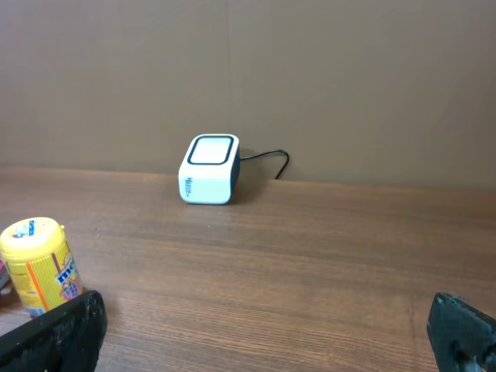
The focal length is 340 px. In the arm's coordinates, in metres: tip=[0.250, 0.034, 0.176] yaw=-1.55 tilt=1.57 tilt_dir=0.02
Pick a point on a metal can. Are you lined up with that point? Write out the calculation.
Metal can: pixel (30, 244)
Spot straight below the gripper: below the image
Offset right in the image ≈ -0.231 m
Offset up in the image ≈ 0.190 m
Image right, in the arm's axes = (cos(yaw), sin(yaw)) = (cos(-1.55), sin(-1.55)) = (0.021, -1.000)
Image up, in the arm's axes = (-sin(yaw), cos(yaw)) = (1.000, 0.021)
Move = offset right × image right + offset up × image up = -0.231 × (0.021, -1.000) + 0.190 × (1.000, 0.021) = (0.185, 0.235) m
New position = tip + move = (0.250, 0.034) + (0.185, 0.235) = (0.435, 0.269) m
Length of the move = √(0.185² + 0.235²) = 0.299 m
Lined up (within 0.02 m)? 0.299 ≥ 0.02, so no
